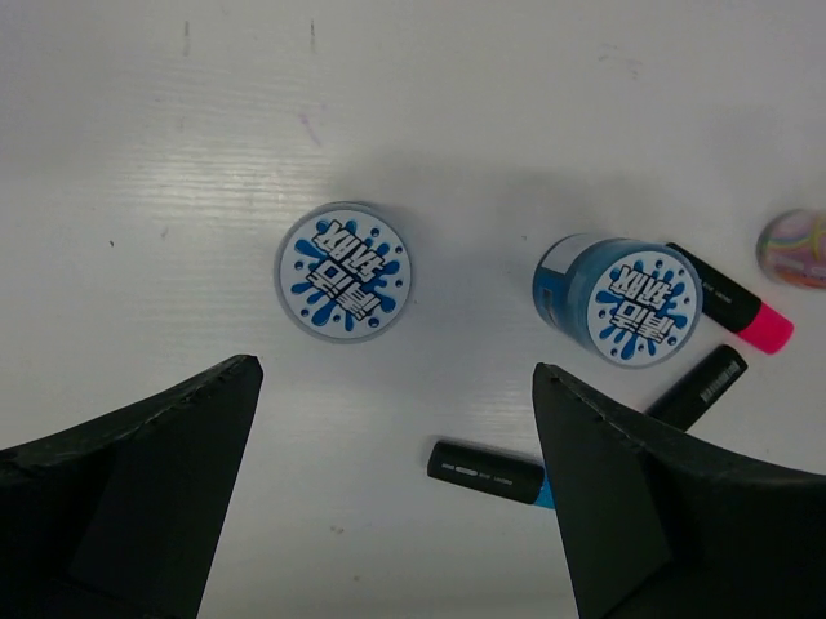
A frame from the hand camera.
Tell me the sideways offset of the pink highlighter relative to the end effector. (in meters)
0.204 m right, roughly.

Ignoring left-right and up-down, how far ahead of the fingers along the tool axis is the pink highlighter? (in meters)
That'd be 0.126 m.

